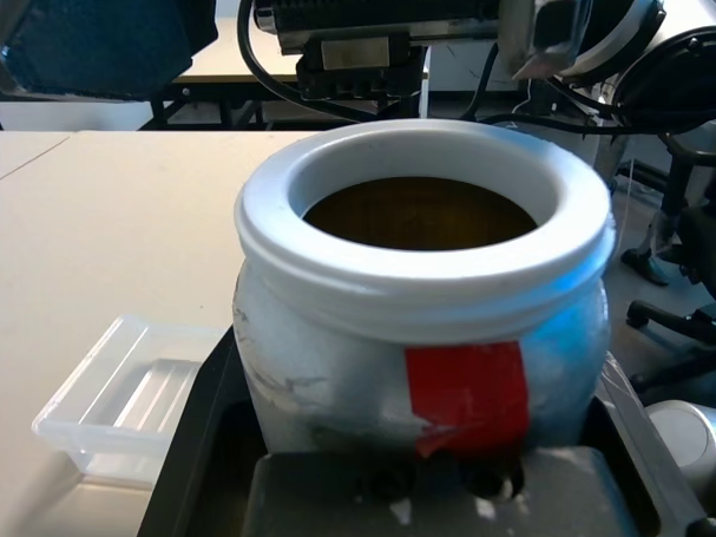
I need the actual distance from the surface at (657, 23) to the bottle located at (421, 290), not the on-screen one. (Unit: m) About 0.272 m
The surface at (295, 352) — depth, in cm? About 6.6 cm
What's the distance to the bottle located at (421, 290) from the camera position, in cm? About 5.7 cm
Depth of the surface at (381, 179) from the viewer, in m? About 0.093 m
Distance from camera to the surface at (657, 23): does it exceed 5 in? Yes
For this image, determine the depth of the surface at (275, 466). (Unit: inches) About 2.5 in
